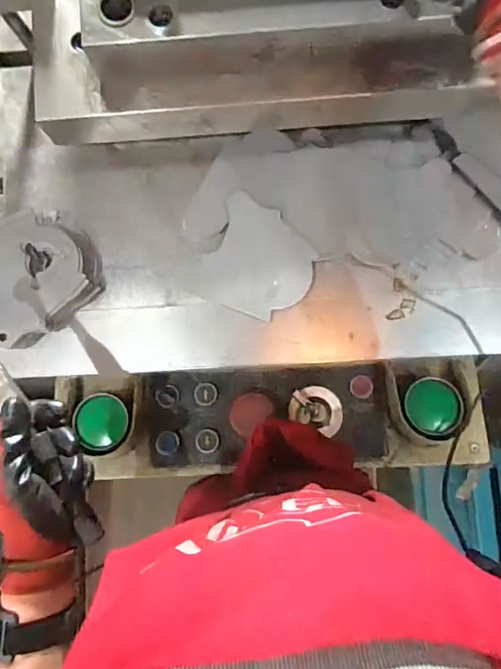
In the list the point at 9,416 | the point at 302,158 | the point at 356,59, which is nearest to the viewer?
the point at 9,416

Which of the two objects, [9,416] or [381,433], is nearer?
[9,416]

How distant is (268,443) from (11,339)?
0.979ft

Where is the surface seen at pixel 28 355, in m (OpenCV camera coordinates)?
(-0.261, 0.025, 0.568)

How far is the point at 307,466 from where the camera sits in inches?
20.04

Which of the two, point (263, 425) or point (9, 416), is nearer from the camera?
point (9, 416)

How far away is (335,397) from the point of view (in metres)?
0.63

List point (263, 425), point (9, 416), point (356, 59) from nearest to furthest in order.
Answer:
1. point (9, 416)
2. point (356, 59)
3. point (263, 425)

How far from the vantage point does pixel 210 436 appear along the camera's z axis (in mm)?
613

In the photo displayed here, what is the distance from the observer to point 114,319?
1.832 feet

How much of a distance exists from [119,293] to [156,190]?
5.09 inches

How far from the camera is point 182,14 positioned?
0.39 metres

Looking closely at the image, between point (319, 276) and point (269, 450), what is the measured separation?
0.664 ft

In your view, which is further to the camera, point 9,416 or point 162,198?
point 162,198

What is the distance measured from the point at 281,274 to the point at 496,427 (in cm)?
56.7

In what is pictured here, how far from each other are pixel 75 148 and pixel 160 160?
10.4 cm

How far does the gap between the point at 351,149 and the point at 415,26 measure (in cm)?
17.3

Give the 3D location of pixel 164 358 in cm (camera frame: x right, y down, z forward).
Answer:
(-9.8, 2.8, 55.0)

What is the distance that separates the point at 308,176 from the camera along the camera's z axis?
1.861 feet

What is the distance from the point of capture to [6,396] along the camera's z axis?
0.39 meters

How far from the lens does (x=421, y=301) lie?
56.3cm

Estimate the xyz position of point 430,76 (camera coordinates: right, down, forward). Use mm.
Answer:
(153, -219, 420)

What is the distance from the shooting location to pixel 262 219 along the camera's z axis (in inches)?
21.93
